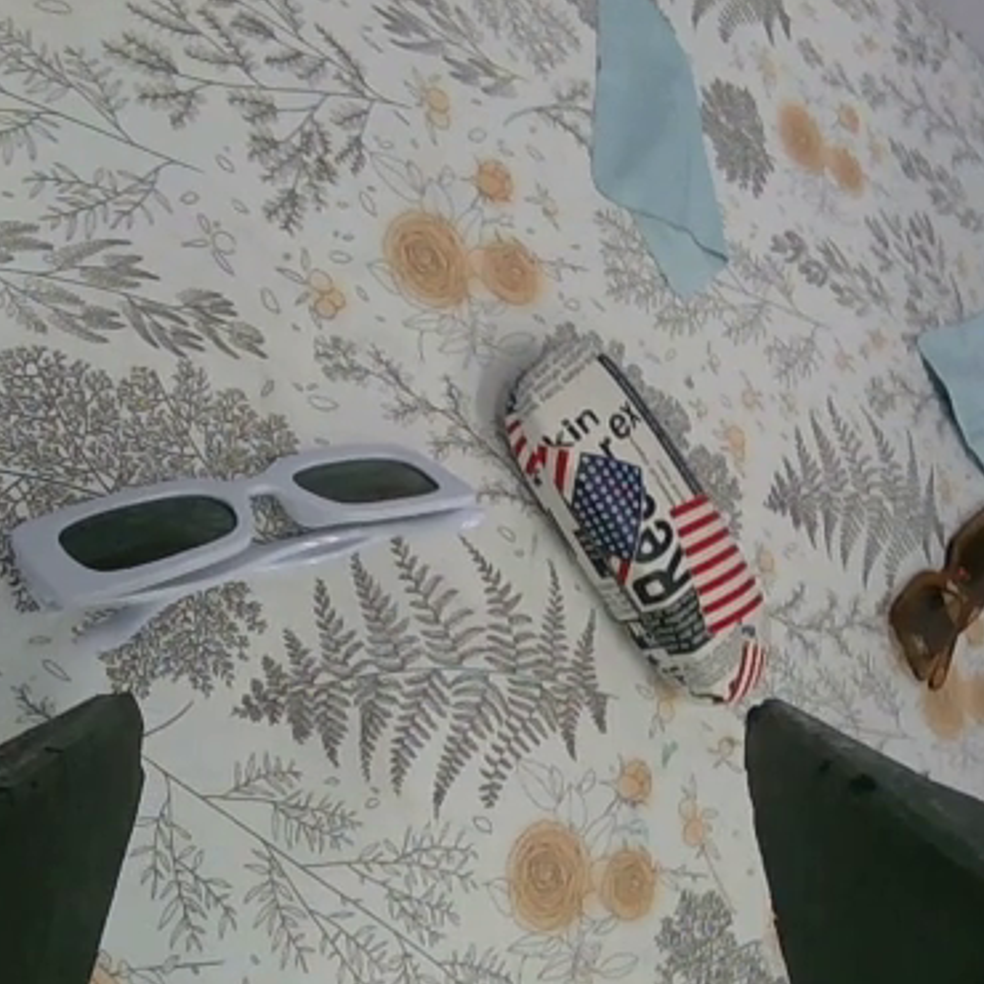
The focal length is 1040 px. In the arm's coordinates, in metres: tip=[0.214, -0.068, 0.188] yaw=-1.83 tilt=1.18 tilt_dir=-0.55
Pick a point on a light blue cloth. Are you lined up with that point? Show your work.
Light blue cloth: at (650, 155)
Where the gripper would land if lowered straight down: (81, 758)
Offset right in the picture ~ 0.234 m
Offset up in the picture ~ 0.285 m
Picture right, in the arm's axes = (cos(yaw), sin(yaw)) = (cos(-1.83), sin(-1.83)) = (-0.256, -0.967)
Picture up, in the arm's axes = (-sin(yaw), cos(yaw)) = (0.967, -0.256)
Move = offset right * picture right + offset up * picture up = 0.234 * (-0.256, -0.967) + 0.285 * (0.967, -0.256) = (0.216, -0.299) m
Target = tip + move = (0.214, -0.068) + (0.216, -0.299) = (0.430, -0.367) m
Distance to move = sqrt(0.216**2 + (-0.299)**2) = 0.369 m
Lined up (within 0.02 m)? 0.369 >= 0.02, so no
